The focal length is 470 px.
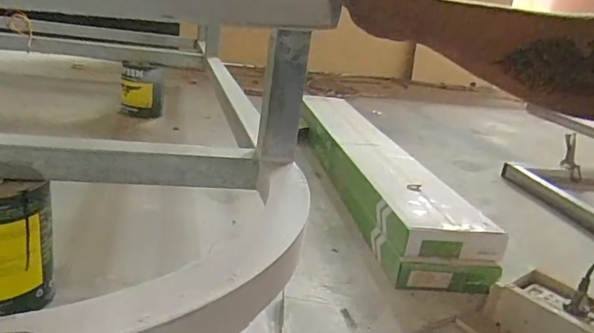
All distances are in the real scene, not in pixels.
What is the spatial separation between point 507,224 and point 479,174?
15.54 inches

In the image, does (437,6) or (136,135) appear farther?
(136,135)

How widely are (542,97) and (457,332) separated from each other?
47.2cm

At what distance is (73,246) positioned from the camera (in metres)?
0.84

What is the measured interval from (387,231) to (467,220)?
0.15 m

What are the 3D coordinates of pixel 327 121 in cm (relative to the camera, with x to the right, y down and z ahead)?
(9.8, -14.5, 154.9)

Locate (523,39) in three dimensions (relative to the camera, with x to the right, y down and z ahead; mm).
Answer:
(200, -113, 435)

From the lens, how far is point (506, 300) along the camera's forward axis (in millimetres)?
782

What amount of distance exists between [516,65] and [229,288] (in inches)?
12.66

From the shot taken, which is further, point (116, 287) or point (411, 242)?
point (411, 242)

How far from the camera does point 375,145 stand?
1362 millimetres

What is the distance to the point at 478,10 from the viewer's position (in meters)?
0.45

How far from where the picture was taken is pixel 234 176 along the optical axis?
69.0 centimetres

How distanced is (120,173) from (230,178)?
0.16 meters

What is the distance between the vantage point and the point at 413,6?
441mm

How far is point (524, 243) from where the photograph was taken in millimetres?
1192

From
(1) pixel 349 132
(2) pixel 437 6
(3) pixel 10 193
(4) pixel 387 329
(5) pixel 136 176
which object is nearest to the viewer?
(2) pixel 437 6

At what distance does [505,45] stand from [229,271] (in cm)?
31.9

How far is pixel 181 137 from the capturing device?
1.85m

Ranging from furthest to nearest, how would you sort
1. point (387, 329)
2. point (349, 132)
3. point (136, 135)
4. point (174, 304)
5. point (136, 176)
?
point (136, 135) → point (349, 132) → point (387, 329) → point (136, 176) → point (174, 304)

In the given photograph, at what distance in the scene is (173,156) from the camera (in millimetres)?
665

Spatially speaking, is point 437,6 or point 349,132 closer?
point 437,6

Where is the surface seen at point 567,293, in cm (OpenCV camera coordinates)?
(45.0, 21.4, 80.9)
